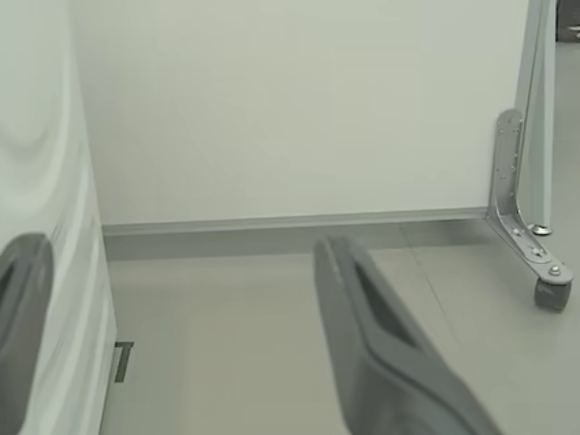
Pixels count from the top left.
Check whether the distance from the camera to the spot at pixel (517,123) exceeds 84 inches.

nope

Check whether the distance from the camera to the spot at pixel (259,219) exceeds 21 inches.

yep

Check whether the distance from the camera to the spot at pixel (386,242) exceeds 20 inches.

yep

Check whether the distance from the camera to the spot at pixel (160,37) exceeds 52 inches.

nope

